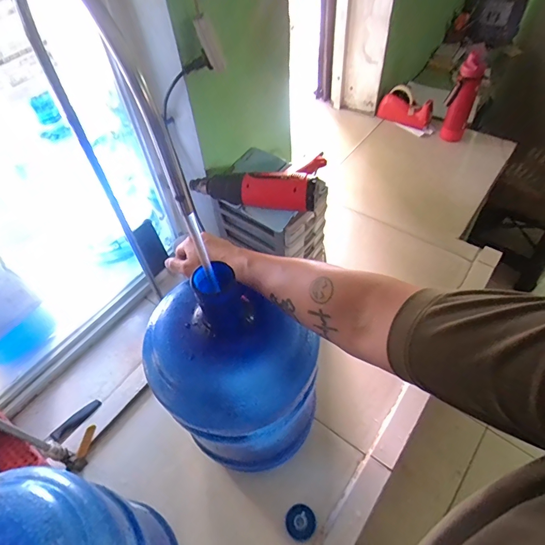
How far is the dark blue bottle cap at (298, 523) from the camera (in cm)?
71.3
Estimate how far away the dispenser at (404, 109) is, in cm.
146.9
